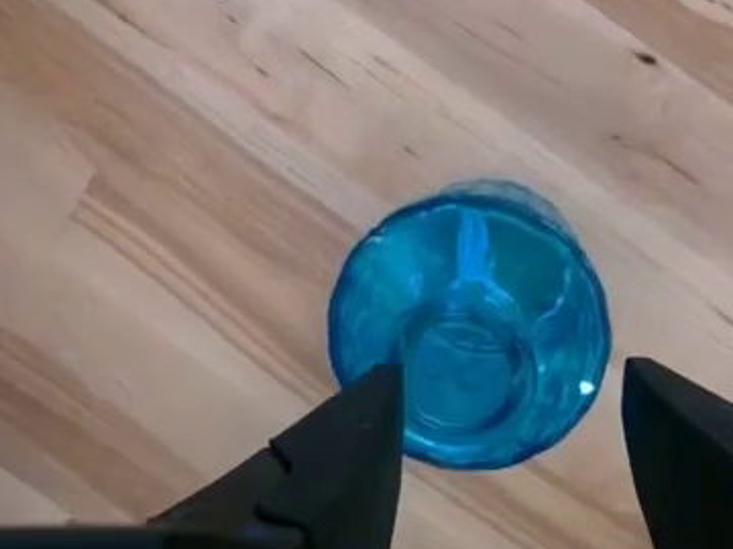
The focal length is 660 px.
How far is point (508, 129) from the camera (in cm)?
21.6
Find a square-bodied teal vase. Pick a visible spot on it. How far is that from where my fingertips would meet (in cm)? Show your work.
Where the fingertips would meet: pixel (516, 388), depth ≈ 10.9 cm
Square-bodied teal vase: pixel (469, 303), depth ≈ 12.5 cm
Ahead = object depth - fingertip depth = 12.5 - 10.9 = 1.6 cm
Right of the fingertips ≈ -0.7 cm
Down from the fingertips ≈ -1.3 cm
Total distance = √(ahead² + right² + down²) = √(1.6² + (-0.7)² + (-1.3)²) = 2.2 cm
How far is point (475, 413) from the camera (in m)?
0.125
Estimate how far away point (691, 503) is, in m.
0.080
